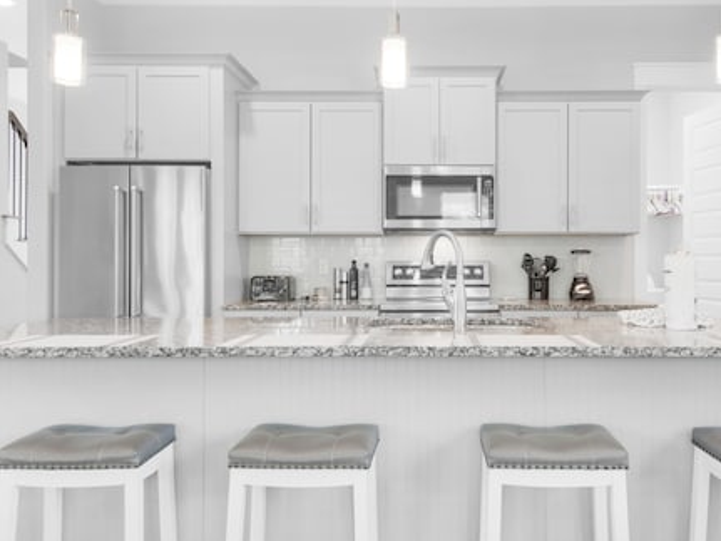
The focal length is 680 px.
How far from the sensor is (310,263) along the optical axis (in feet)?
15.7

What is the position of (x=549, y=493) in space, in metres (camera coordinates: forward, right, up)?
(2.29, 0.64, -0.76)

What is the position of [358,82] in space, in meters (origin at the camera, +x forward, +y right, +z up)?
(4.67, -0.01, 1.29)

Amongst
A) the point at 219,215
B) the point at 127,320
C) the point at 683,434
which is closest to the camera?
the point at 683,434

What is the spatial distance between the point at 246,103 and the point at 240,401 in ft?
8.40

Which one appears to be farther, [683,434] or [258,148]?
[258,148]

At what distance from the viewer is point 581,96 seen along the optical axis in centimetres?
423

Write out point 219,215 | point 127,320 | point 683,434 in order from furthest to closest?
point 219,215 > point 127,320 > point 683,434

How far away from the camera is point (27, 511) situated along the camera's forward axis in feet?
8.13

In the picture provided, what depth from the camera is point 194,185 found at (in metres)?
4.06

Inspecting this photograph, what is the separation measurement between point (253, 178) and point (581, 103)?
2.17 meters

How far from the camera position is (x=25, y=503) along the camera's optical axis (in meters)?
2.48

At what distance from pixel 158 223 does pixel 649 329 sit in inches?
110

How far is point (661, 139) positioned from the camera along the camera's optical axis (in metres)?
6.07

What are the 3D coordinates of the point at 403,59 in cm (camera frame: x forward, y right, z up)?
(226, 15, 71)

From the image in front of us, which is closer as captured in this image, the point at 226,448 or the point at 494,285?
the point at 226,448

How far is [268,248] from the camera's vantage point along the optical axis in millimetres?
4812

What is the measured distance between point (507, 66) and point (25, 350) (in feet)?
11.5

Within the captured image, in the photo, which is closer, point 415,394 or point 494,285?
point 415,394

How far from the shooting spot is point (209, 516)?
2.43 m

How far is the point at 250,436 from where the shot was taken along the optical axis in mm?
2091

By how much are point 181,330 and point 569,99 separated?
2905 millimetres

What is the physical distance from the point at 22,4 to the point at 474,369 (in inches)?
166
